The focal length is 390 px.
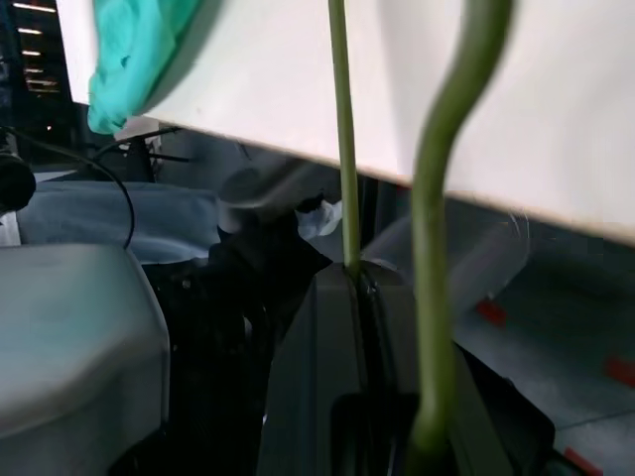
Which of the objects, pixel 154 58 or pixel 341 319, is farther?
pixel 154 58

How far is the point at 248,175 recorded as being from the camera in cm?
48.4

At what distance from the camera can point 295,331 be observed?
0.232 feet

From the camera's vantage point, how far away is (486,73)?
0.063m

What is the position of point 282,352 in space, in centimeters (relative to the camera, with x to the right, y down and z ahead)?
(-0.6, 2.0, 6.9)

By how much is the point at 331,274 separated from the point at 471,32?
0.051m

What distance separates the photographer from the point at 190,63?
0.218 m

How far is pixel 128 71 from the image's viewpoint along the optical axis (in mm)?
265

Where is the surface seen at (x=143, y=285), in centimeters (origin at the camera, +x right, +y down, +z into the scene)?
(-12.3, 3.5, 28.0)

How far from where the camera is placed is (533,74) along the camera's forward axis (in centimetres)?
7.6

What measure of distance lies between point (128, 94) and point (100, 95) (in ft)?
0.292

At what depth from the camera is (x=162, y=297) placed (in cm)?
30.2

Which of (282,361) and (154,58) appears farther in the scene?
(154,58)

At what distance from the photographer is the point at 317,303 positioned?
7.2cm

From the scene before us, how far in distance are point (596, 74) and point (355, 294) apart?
0.059 metres

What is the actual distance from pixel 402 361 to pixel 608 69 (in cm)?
6.1

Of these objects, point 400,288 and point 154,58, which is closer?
point 400,288

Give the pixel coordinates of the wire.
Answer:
(342, 149)
